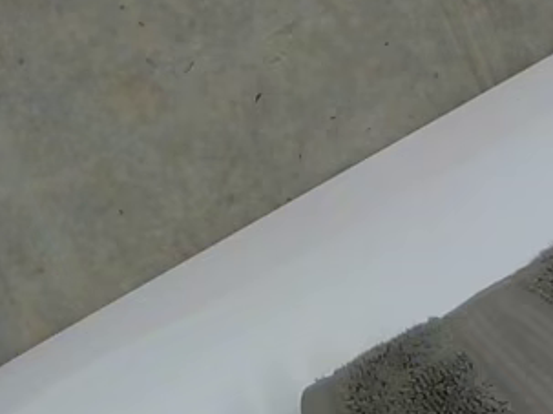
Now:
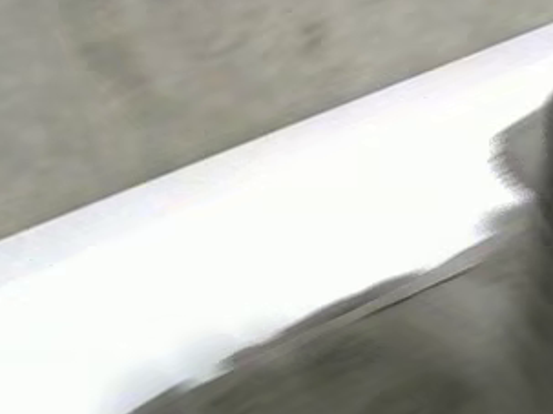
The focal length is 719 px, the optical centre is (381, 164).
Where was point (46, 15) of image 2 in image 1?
out of view
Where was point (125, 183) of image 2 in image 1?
[494, 79]
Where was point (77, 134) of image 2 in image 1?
[456, 42]
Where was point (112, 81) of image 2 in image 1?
out of view
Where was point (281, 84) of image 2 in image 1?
out of view
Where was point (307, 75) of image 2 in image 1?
out of view
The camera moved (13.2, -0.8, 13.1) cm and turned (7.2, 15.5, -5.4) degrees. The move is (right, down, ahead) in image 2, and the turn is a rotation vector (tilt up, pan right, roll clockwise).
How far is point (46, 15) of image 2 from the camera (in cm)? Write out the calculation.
Match in image 1: out of view, so can't triangulate
Depth ~ 55.4 cm
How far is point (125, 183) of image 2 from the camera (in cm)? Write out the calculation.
Match in image 1: (494, 79)
Lens distortion: small
Without the rotation = (494, 79) rotated by (-7.2, -15.5, 5.4) degrees = (301, 172)
Shift in x = 301 - 125 = 176 px
Pixels from centre = 301 - 381 = -80 px
Depth = (focal length * move right - pixels from centre * move ahead) / shift = (719 * 13.2 - (-80) * 13.1) / 176 = (9490.8 - (-1048)) / 176 = 10538.8 / 176 = 59.9 cm
